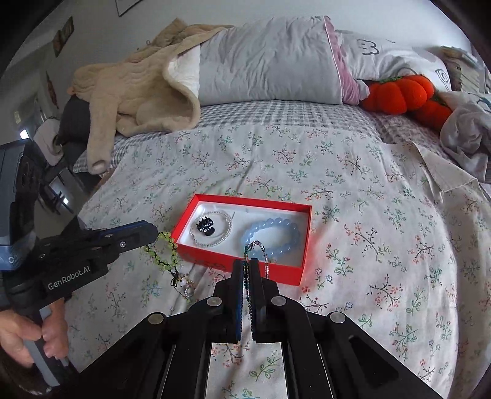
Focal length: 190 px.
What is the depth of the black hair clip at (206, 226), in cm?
27.4
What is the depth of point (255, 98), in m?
0.641
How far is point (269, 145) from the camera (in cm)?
43.0
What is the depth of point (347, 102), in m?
0.549
